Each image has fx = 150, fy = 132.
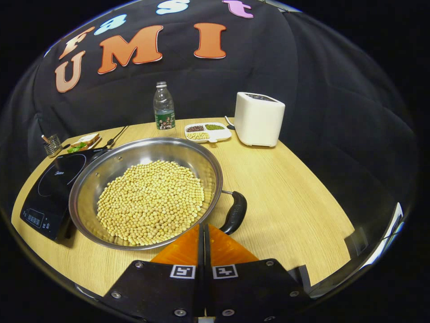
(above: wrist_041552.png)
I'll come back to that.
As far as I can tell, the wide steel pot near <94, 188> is 8.2 inches from the camera.
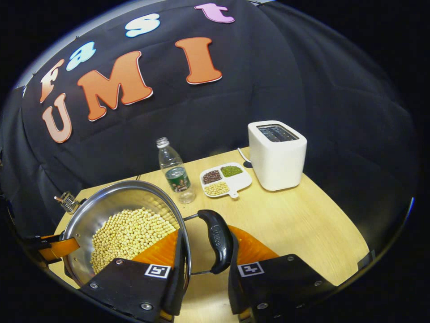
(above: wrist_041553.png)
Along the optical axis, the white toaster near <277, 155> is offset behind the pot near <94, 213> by 4.8 inches.
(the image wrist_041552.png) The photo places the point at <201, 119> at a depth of 24.7 inches.
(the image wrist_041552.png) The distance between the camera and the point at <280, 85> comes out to 25.4 inches.
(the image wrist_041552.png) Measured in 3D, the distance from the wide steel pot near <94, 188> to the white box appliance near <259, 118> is 17.4 inches.
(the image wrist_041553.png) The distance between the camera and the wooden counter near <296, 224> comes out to 10.5 inches.
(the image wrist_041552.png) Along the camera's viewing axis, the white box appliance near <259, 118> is 14.4 inches out.
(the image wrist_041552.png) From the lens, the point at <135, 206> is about 8.2 inches away.
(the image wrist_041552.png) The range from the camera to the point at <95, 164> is 8.7 inches.
